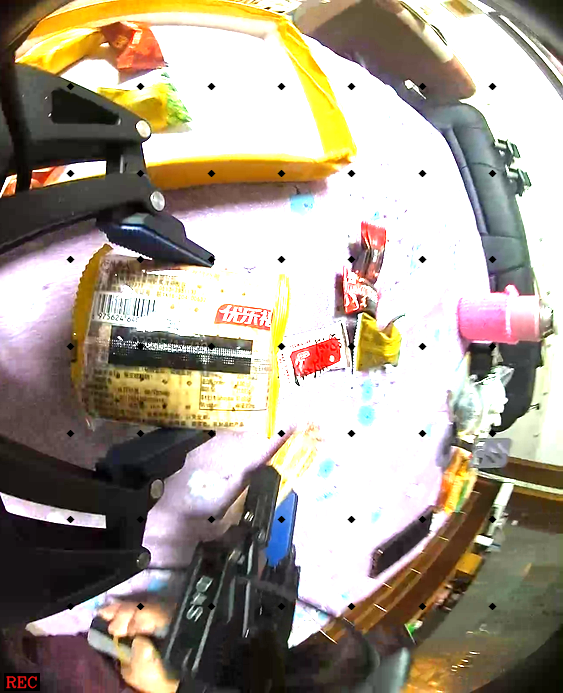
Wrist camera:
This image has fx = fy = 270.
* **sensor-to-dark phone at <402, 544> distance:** 30.3 centimetres
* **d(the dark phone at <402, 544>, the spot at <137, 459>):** 44.2 centimetres
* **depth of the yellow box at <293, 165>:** 13.9 centimetres
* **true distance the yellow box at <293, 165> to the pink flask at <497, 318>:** 35.9 centimetres
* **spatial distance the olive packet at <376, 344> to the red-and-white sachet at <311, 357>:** 5.8 centimetres
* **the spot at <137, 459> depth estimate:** 6.9 centimetres
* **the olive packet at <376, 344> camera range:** 20.2 centimetres
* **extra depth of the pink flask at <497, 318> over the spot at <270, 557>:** 15.8 centimetres
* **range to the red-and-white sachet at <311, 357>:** 18.4 centimetres
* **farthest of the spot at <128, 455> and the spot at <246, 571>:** the spot at <246, 571>
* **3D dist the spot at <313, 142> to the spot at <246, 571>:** 29.8 centimetres
